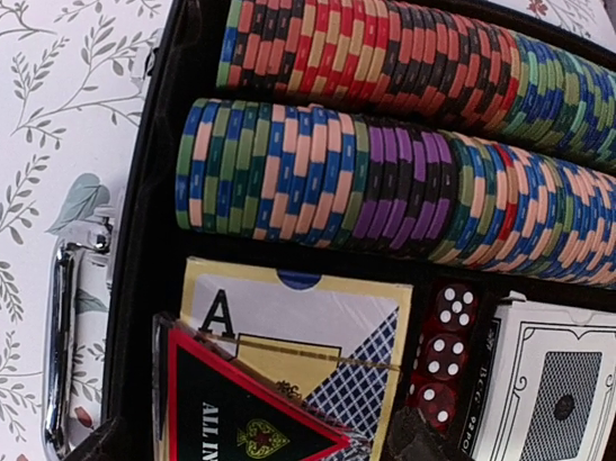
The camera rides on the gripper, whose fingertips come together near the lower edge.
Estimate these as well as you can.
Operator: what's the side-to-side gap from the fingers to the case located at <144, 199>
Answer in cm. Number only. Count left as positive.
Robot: +3.2
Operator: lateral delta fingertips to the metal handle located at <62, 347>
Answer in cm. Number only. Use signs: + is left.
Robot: +7.8
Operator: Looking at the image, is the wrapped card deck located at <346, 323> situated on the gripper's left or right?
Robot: right
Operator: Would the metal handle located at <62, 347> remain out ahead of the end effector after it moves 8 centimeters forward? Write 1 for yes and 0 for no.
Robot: 0
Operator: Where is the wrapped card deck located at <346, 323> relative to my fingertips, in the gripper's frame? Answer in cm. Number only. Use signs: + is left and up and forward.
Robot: -2.3, +2.4, +2.0
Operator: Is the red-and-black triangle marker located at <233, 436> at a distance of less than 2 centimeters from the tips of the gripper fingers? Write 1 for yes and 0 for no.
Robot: 1
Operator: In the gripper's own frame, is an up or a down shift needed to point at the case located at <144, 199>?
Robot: up
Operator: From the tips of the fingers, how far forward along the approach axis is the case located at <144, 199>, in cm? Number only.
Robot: 3.4
